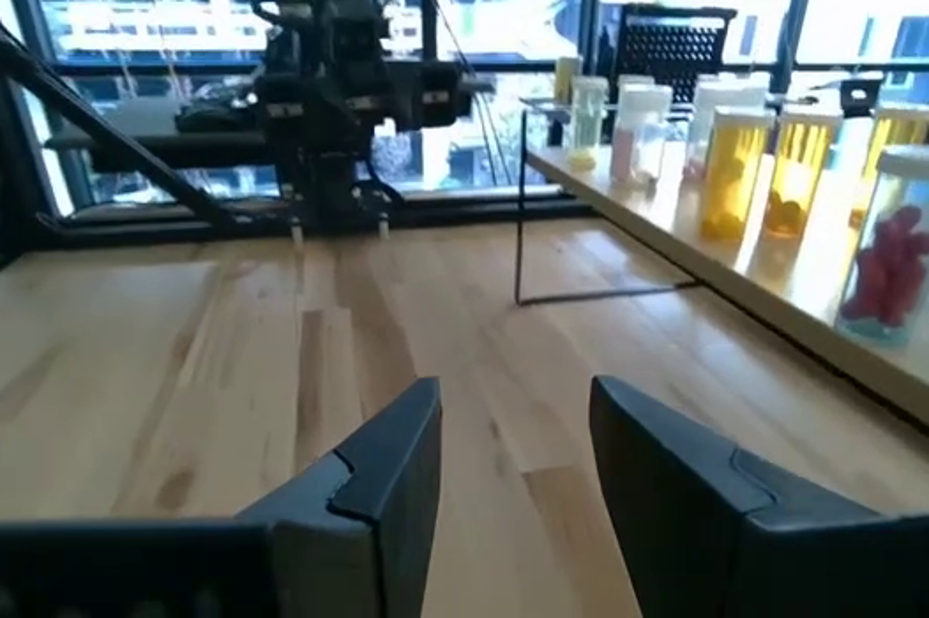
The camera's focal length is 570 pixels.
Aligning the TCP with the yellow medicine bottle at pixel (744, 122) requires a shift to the right.
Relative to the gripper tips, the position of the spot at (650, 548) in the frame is lower.
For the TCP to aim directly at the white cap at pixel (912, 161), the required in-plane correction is 12 cm right and 3 cm up.
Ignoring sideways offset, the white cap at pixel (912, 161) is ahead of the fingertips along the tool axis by 8 cm.
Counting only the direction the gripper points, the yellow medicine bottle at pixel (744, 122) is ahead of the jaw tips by 17 cm.
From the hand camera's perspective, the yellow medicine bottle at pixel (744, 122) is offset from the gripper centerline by 4 cm up.
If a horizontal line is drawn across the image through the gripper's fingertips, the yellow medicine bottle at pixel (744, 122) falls above it.
